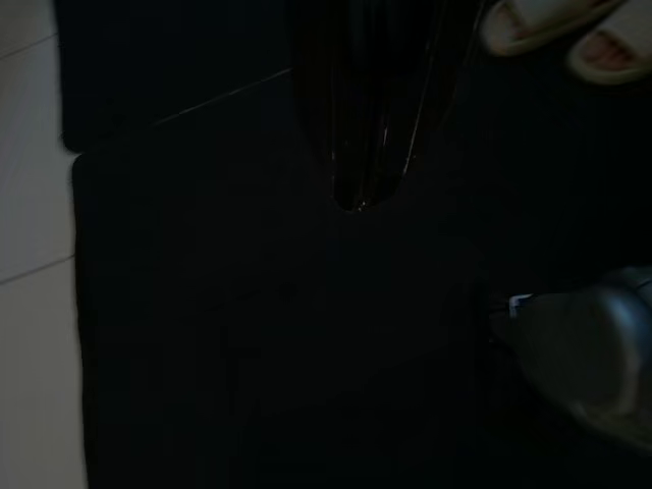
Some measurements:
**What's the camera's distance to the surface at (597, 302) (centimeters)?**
23.3 centimeters

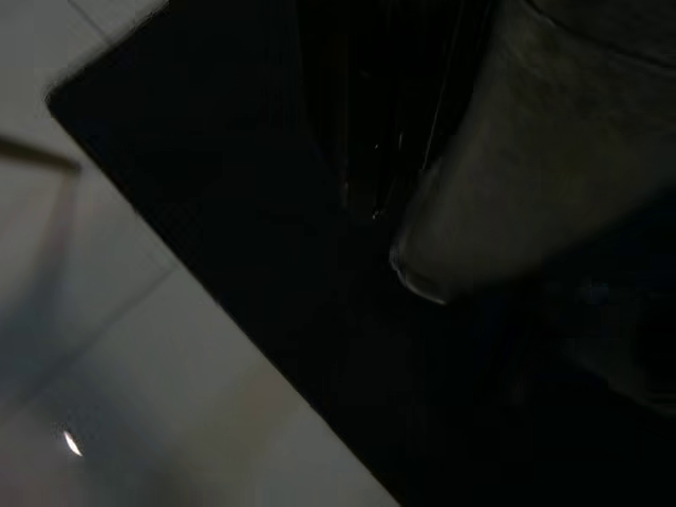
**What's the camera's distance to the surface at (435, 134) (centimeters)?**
7.4 centimeters

